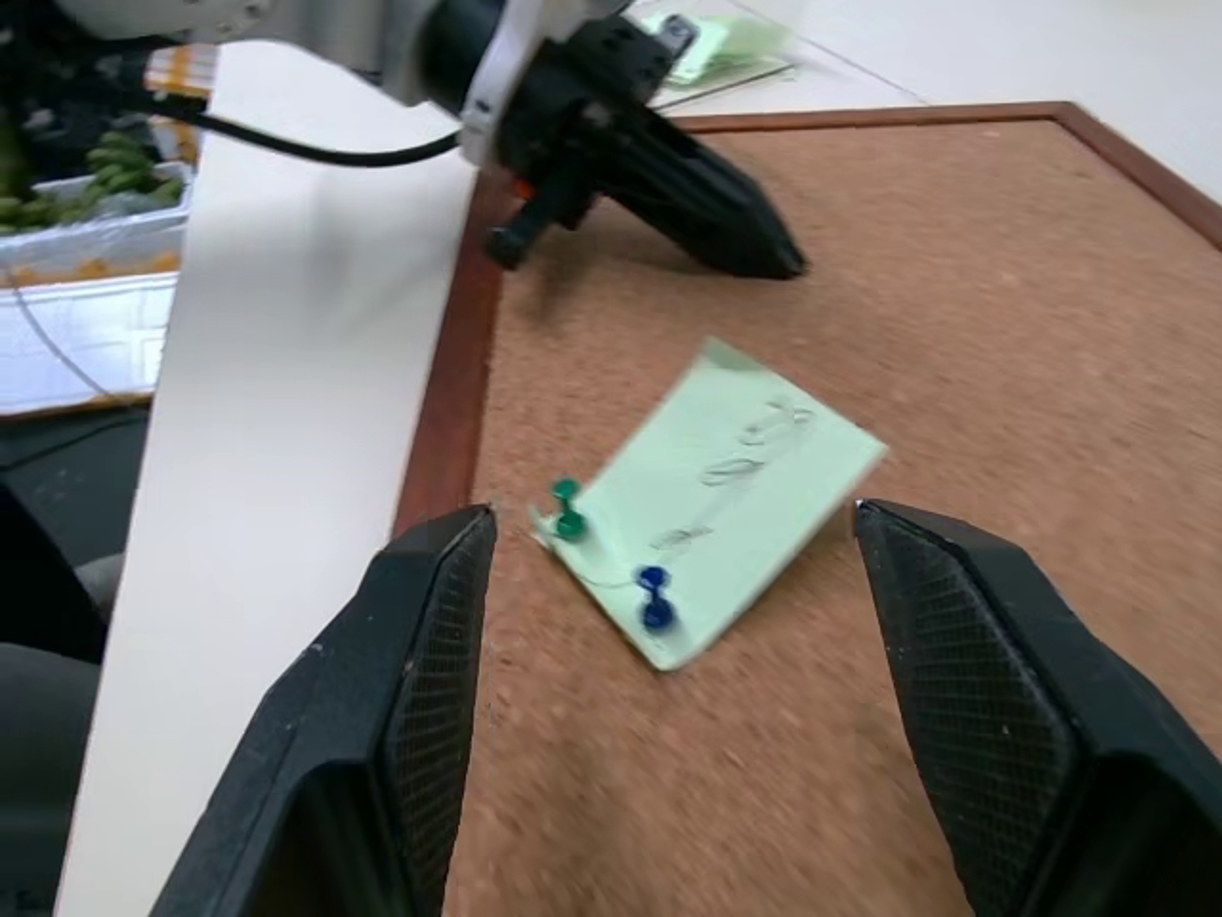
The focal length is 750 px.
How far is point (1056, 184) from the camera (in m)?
0.30
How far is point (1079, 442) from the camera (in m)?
0.19
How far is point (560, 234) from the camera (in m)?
0.28
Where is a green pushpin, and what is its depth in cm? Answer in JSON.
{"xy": [569, 524], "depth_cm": 17.3}
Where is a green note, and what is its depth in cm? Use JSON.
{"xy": [736, 469], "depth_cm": 17.6}
